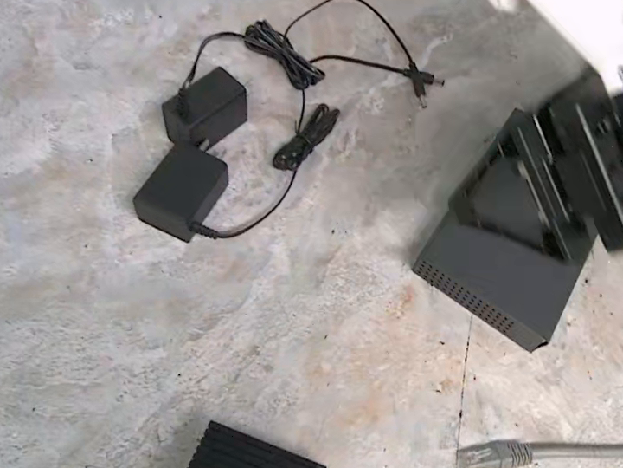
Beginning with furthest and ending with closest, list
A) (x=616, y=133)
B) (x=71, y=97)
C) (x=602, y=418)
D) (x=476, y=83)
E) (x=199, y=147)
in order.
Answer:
(x=476, y=83) → (x=71, y=97) → (x=199, y=147) → (x=602, y=418) → (x=616, y=133)

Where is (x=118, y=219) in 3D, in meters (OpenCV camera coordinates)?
(-0.114, -0.008, 0.409)

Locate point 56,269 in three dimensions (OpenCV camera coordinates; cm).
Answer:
(-14.2, 2.0, 39.0)

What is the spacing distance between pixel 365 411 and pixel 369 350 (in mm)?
36

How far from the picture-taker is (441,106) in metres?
0.476

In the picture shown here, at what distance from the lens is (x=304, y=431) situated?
13.82 inches

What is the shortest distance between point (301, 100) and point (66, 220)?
0.176 meters

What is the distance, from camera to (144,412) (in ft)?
1.161

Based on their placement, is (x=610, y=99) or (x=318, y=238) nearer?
(x=610, y=99)

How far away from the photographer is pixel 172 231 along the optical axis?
0.399 metres

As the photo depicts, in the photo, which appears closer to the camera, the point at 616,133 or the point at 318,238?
the point at 616,133

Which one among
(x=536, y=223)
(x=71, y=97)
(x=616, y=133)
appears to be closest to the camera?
(x=616, y=133)

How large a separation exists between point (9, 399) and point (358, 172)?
24.2 centimetres

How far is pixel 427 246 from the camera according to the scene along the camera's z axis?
0.386m

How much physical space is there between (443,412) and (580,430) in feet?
0.312

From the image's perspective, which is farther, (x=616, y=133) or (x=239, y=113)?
(x=239, y=113)

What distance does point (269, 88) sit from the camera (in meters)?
0.468

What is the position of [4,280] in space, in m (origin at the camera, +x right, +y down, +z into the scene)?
(-0.166, 0.025, 0.385)

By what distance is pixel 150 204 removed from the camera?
1.266 feet

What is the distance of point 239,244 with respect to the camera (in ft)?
1.329

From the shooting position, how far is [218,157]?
0.435 meters

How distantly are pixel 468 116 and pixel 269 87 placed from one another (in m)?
0.159

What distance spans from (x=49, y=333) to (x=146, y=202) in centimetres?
8.5
